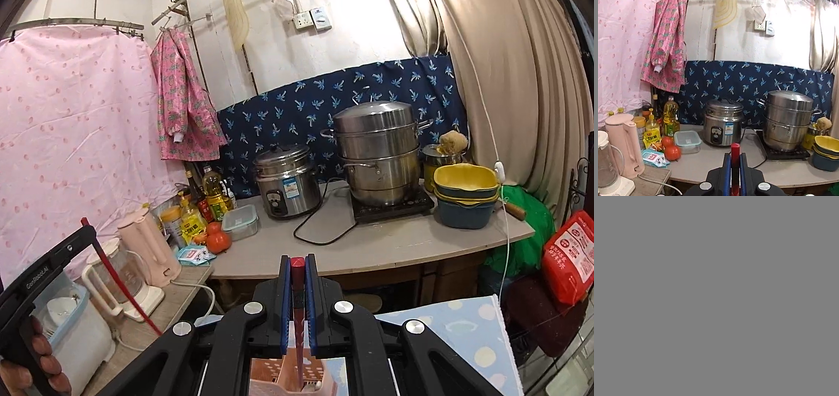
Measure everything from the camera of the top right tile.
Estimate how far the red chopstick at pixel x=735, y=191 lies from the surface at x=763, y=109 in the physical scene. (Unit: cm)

106.4cm

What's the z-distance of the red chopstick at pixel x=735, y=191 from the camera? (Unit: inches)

4.2in

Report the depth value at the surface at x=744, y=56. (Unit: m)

1.146m

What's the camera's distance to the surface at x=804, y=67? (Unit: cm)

111.1cm

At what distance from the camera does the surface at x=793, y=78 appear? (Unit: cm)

101.5cm

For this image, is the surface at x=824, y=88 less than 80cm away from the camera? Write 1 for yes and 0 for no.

0

